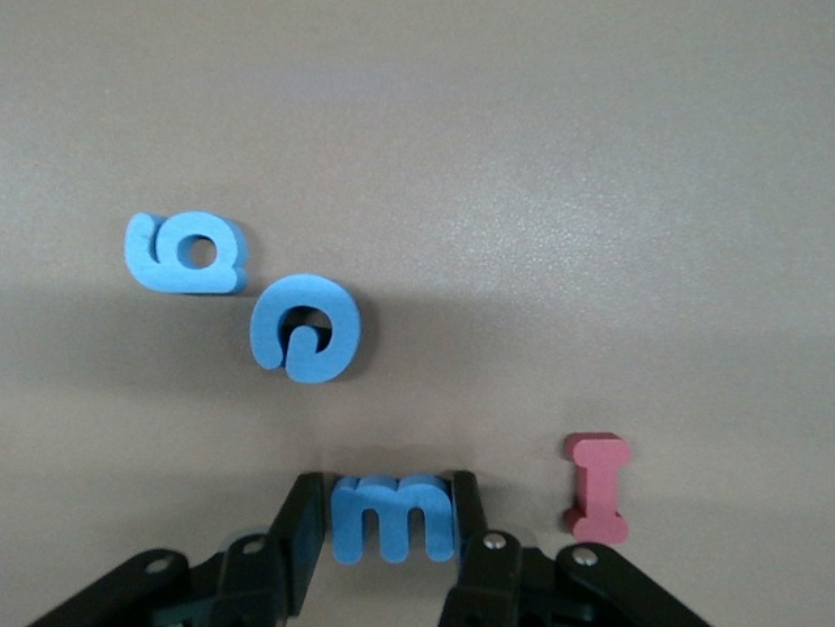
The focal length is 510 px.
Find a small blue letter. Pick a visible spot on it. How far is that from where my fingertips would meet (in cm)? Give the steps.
Where the fingertips would meet: at (387, 499), depth ~ 16.4 cm
Small blue letter: at (158, 242), depth ~ 14.4 cm
Forward = object depth - fingertip depth = 14.4 - 16.4 = -2.0 cm
Right of the fingertips ~ -6.4 cm
Down from the fingertips ~ -8.1 cm
Total distance = sqrt(forward**2 + right**2 + down**2) = sqrt((-2.0)**2 + (-6.4)**2 + (-8.1)**2) = 10.5 cm
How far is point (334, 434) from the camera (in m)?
0.155
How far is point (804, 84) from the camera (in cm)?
14.8
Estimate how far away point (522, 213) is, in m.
0.151
